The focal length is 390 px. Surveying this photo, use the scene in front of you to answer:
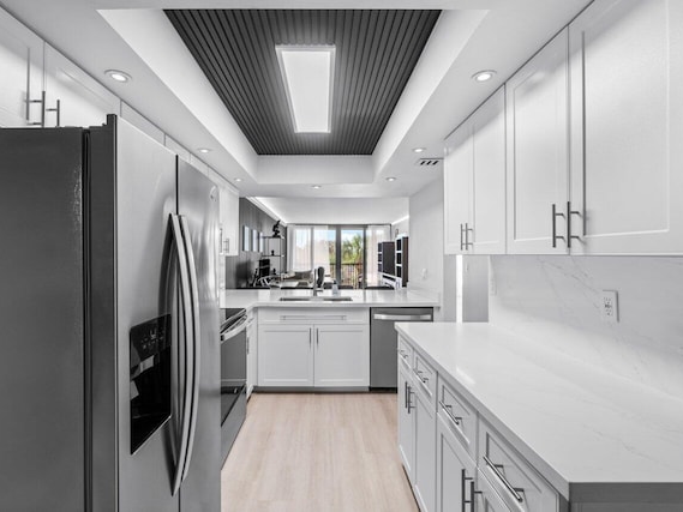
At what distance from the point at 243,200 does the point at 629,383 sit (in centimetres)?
523

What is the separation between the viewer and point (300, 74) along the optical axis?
2425 mm

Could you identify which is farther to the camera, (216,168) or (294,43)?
(216,168)

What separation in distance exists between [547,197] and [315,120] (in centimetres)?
218

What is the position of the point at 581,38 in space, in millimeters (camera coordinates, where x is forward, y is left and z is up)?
(1288, -775, 703)

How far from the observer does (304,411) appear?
3.43 m

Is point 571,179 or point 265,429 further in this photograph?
point 265,429

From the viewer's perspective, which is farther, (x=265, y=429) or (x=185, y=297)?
(x=265, y=429)

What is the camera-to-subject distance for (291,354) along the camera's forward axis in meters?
3.88

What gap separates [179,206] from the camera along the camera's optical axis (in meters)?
1.24

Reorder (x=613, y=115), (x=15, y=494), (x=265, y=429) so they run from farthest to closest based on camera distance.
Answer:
(x=265, y=429)
(x=613, y=115)
(x=15, y=494)

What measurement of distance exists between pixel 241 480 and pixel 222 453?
0.79ft

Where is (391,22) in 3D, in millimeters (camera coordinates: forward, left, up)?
(1906, -242, 1131)

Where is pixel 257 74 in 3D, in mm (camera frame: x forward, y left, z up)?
(2415, 521, 1118)

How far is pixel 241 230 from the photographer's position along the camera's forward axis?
18.4 feet

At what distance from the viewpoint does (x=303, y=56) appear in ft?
7.30

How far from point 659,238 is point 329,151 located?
3.45 m

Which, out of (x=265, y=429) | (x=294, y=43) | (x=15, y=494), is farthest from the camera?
(x=265, y=429)

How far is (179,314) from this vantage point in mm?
1173

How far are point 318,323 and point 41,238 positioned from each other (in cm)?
310

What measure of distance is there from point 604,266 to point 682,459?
793 millimetres

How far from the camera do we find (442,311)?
382 cm

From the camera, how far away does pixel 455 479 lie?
1473 millimetres
